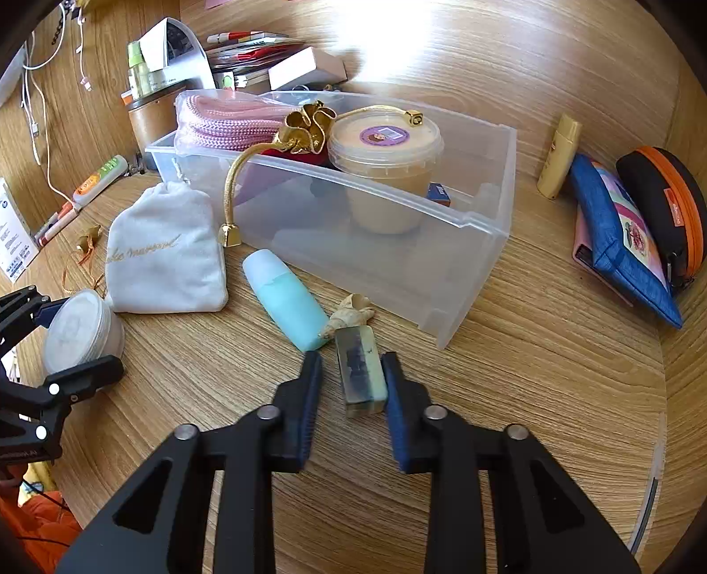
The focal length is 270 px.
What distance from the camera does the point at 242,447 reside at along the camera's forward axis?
0.194ft

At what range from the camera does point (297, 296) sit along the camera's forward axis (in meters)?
0.14

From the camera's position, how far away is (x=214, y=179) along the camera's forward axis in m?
0.14

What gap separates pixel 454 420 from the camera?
0.07 m

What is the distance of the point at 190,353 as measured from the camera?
0.13 metres

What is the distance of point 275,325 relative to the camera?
0.14 m

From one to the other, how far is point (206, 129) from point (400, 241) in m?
0.13

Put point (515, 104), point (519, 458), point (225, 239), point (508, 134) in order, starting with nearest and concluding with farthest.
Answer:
point (519, 458) < point (225, 239) < point (508, 134) < point (515, 104)

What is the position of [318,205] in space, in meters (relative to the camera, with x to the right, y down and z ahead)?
(-0.015, -0.035, 0.114)

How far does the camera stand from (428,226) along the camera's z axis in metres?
0.09

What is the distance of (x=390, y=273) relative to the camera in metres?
0.12

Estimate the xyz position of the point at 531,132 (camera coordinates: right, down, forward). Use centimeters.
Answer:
(21.5, -18.8, 24.2)

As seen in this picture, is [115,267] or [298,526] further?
[115,267]

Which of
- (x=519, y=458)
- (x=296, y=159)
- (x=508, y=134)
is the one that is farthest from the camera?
(x=508, y=134)

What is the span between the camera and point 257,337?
139 mm

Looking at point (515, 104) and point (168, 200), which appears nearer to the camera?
point (168, 200)

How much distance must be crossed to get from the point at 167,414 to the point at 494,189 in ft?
0.91

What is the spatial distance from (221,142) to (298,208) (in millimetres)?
74

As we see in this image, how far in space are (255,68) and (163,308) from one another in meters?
0.31

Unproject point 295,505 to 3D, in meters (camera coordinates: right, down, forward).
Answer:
(-0.024, 0.091, 0.087)

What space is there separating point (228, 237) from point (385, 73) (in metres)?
0.31

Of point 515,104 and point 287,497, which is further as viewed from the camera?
point 515,104

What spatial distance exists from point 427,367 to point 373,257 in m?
0.06
